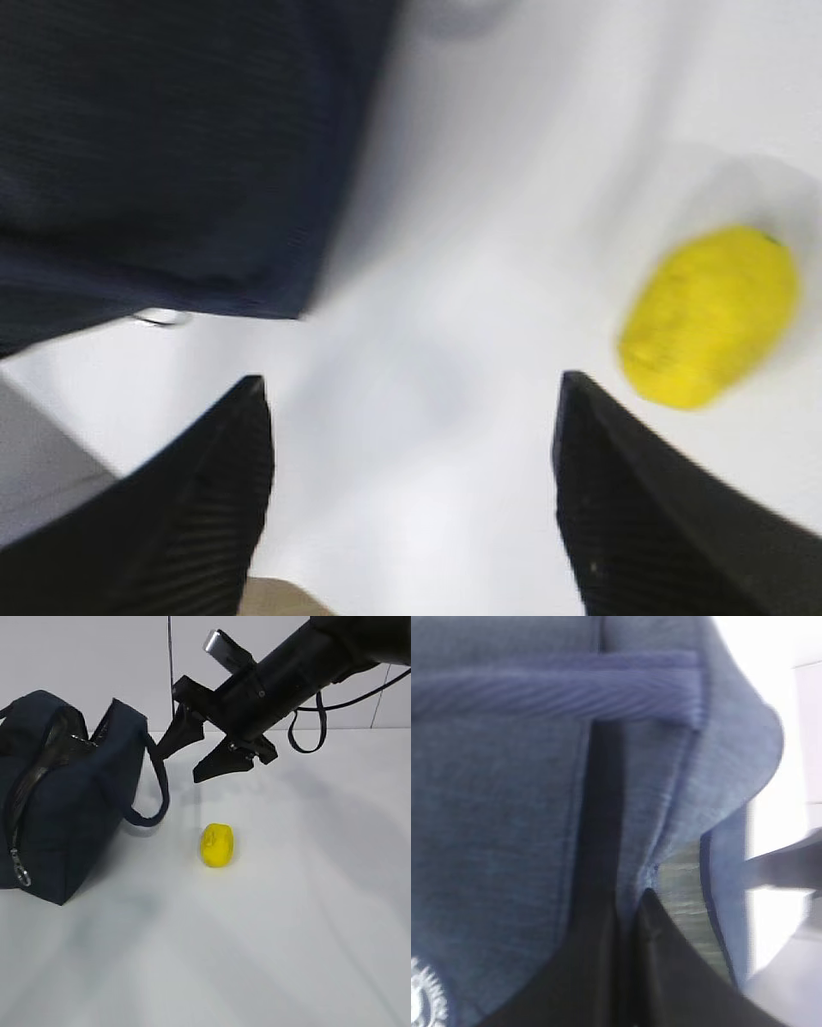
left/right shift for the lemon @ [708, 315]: 4 in right
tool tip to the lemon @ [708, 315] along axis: 3 in
